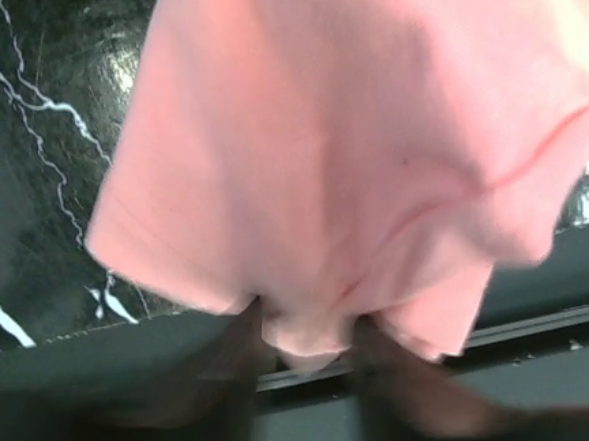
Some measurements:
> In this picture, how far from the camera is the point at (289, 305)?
0.138 meters
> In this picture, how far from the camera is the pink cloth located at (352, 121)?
0.129 meters
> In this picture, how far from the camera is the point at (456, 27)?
0.120 meters
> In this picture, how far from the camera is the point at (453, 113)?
0.123 meters
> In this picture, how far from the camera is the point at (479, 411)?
0.071 meters
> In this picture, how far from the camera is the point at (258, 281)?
0.138 meters
